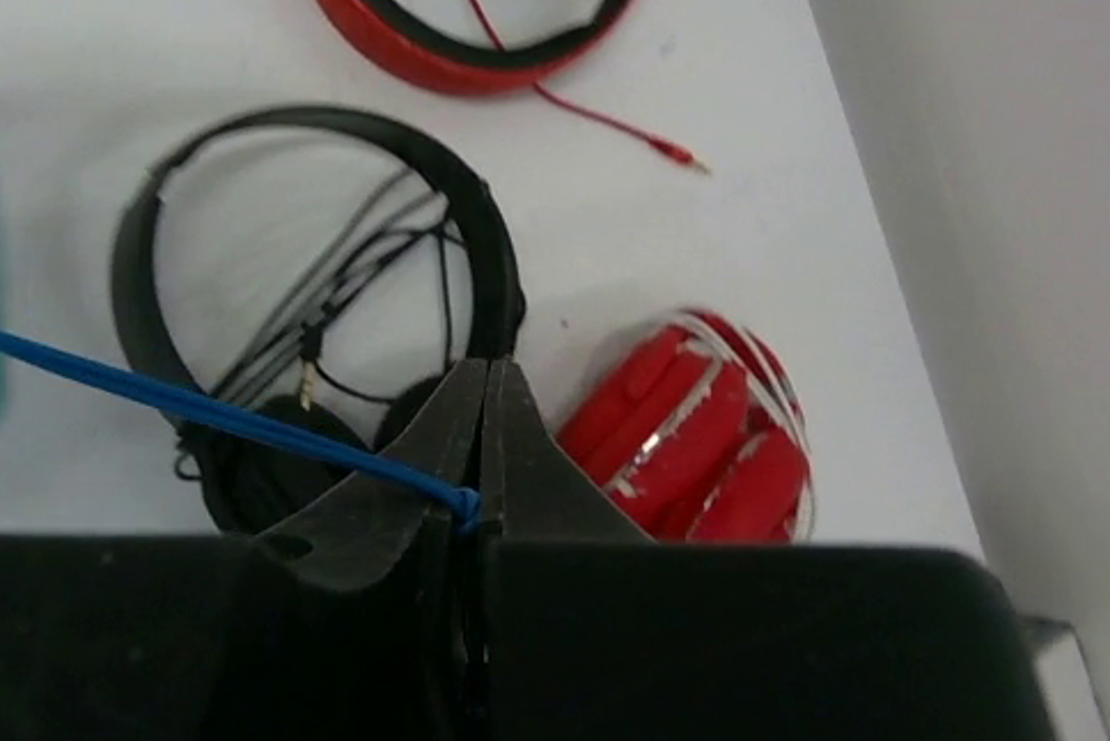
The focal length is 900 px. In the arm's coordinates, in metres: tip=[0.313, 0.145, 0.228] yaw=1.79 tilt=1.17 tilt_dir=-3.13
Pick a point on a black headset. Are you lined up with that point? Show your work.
Black headset: pixel (255, 485)
Going straight down, the gripper lands at: (287, 441)
Error right in the picture ≈ -0.008 m
Error up in the picture ≈ -0.014 m
Picture right, in the arm's axes = (cos(yaw), sin(yaw)) = (cos(1.79), sin(1.79)) = (-0.217, 0.976)
Picture up, in the arm's axes = (-sin(yaw), cos(yaw)) = (-0.976, -0.217)
Move = error right * picture right + error up * picture up = -0.008 * (-0.217, 0.976) + (-0.014) * (-0.976, -0.217) = (0.015, -0.005) m
New position = tip + move = (0.313, 0.145) + (0.015, -0.005) = (0.328, 0.140) m
Distance to move = sqrt(0.015^2 + (-0.005)^2) = 0.016 m
Lined up (within 0.02 m)? 0.016 < 0.02, so yes
